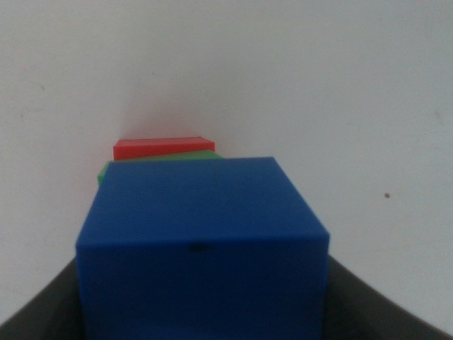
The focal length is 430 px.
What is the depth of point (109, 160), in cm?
25.2
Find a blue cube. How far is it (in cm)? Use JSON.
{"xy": [203, 241], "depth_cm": 11.4}
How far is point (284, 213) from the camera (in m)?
0.133
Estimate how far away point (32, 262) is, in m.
0.255
